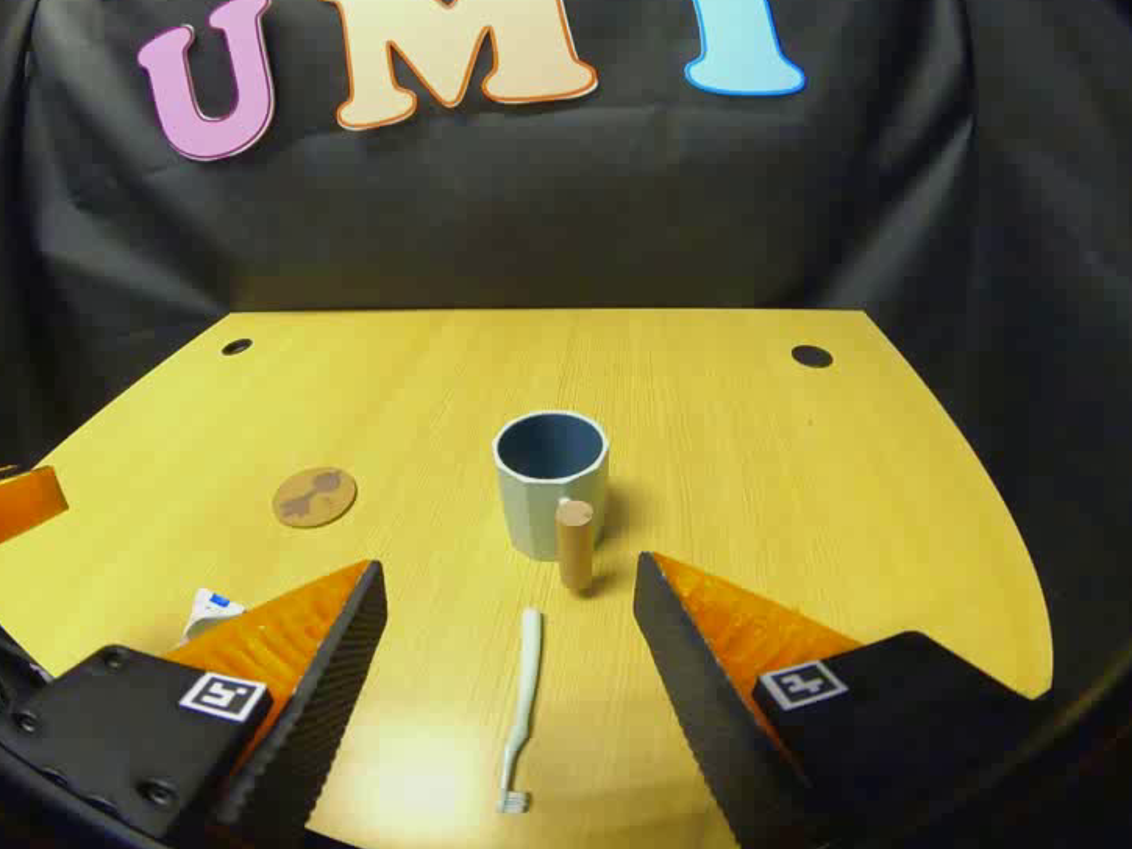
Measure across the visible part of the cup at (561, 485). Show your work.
Real span ≈ 7.1 cm
Edges: (500, 485), (606, 485)
Apparent span = 606 - 500 = 106 px
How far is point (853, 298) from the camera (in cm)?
66.0
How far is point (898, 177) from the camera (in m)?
0.534
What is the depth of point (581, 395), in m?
0.548
